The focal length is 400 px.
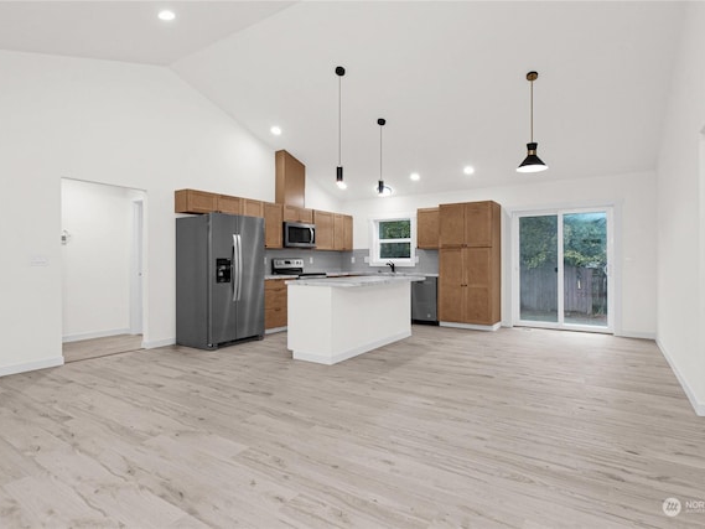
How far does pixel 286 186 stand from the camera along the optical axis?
22.9 feet

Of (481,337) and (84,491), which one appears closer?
(84,491)

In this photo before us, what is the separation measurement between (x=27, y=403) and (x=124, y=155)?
3.02 m

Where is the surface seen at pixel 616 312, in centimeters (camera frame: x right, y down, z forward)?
(398, 73, 595)

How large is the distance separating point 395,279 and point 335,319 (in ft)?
3.71

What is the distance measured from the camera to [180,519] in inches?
68.1

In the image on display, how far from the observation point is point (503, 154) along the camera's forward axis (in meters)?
6.00

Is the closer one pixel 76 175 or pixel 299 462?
pixel 299 462

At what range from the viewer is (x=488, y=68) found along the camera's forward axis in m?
4.43

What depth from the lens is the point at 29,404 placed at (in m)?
3.18

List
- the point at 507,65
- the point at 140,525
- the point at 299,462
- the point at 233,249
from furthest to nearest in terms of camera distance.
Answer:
1. the point at 233,249
2. the point at 507,65
3. the point at 299,462
4. the point at 140,525

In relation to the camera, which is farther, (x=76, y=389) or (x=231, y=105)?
(x=231, y=105)

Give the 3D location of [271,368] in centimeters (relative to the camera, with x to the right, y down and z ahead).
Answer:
(-84, 109, 418)

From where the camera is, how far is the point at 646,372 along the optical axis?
13.1ft

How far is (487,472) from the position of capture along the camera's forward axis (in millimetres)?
2093

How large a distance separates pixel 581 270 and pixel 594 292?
0.39 metres

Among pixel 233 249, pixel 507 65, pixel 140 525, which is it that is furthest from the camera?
pixel 233 249

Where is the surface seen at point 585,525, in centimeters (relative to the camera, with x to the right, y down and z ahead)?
(97, 109, 165)

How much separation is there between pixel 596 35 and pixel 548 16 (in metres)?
0.54

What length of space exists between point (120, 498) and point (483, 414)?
2283 mm

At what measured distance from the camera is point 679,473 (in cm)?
206

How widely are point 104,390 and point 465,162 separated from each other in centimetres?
564

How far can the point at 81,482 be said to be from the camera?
6.68ft
